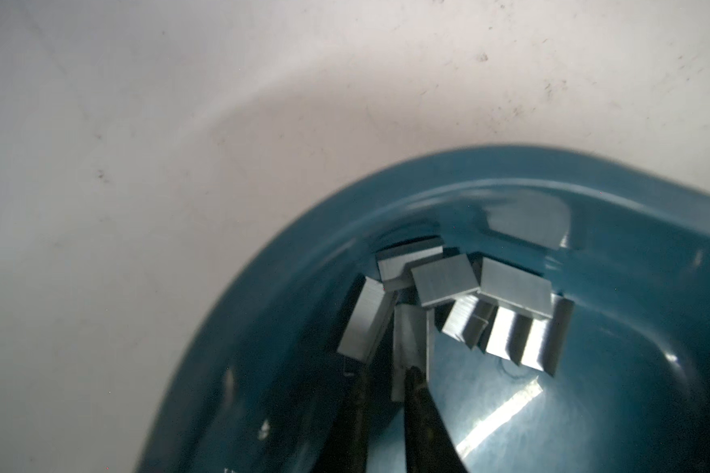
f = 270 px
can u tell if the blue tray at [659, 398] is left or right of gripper right
